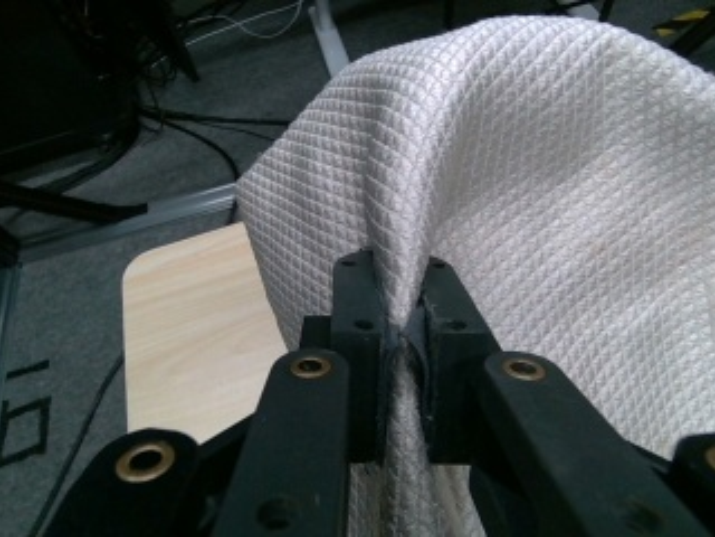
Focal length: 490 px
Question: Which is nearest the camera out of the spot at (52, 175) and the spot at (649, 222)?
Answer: spot at (649, 222)

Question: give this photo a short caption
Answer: gripper pinching textured fabric

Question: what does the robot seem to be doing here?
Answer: picking up or handling a cloth

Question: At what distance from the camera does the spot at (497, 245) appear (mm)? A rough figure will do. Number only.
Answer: 140

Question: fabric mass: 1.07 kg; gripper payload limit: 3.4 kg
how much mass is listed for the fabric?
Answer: 1.07 kg

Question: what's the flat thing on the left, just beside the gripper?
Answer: it's a light wood-look board with rounded corners.

